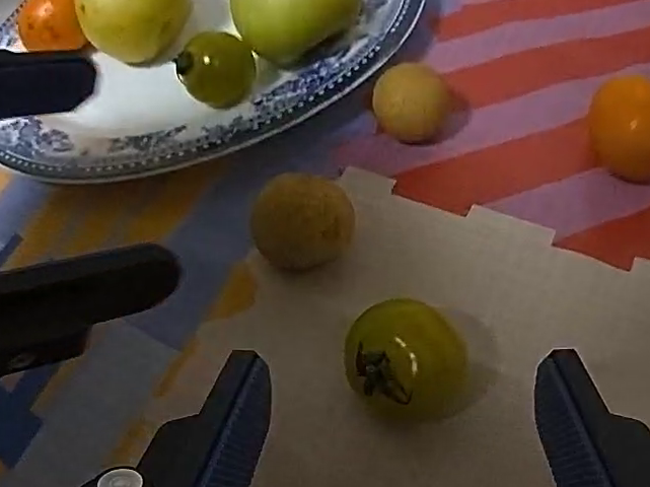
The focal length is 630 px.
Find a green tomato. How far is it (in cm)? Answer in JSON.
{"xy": [216, 66], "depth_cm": 21.2}
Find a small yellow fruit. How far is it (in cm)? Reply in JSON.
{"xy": [300, 222], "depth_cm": 16.6}
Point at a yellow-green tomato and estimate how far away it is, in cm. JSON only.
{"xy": [402, 350], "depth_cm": 13.3}
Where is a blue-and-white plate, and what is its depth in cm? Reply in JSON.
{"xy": [142, 122], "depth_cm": 22.1}
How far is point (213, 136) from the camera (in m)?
0.199
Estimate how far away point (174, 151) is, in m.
0.195
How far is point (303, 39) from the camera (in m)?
0.214
